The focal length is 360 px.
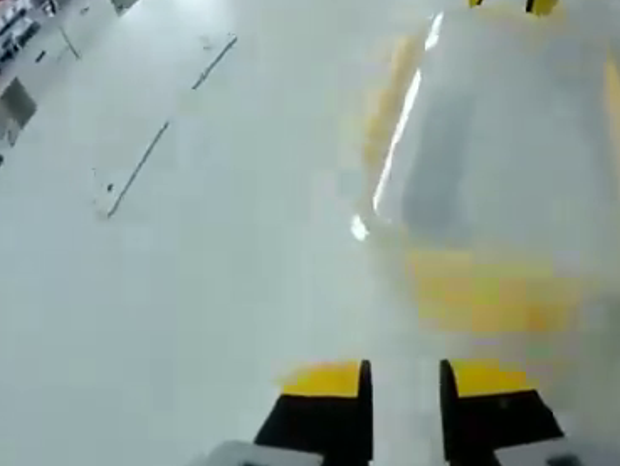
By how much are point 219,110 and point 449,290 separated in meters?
0.287

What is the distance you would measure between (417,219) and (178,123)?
28.3 cm

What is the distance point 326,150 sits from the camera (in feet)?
0.910

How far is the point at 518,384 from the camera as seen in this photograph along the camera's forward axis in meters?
0.079

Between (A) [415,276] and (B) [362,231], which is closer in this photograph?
(A) [415,276]

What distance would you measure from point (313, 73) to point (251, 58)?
4.08 inches

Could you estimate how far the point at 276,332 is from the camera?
22.0cm

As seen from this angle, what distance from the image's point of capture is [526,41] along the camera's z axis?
277mm

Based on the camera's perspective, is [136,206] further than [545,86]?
Yes

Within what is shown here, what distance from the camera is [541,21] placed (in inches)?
11.38

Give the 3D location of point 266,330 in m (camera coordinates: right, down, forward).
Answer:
(-0.030, 0.062, 0.223)

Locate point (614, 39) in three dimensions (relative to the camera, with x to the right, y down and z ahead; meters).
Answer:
(0.336, -0.221, 0.247)

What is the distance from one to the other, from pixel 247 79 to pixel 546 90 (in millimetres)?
307

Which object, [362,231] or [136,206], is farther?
[136,206]

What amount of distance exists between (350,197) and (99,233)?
0.870 ft

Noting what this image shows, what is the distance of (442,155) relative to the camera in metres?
0.242

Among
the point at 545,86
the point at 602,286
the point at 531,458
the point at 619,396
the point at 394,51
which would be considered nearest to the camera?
the point at 531,458

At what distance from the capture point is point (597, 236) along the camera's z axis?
175 mm

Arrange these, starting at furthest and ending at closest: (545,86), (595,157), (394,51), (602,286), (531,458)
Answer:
(394,51), (545,86), (595,157), (602,286), (531,458)

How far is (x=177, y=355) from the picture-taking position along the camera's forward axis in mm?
234

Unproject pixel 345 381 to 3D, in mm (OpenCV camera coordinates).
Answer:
(8, 43, 96)

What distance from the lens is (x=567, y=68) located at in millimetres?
246

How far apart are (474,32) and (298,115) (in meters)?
0.210
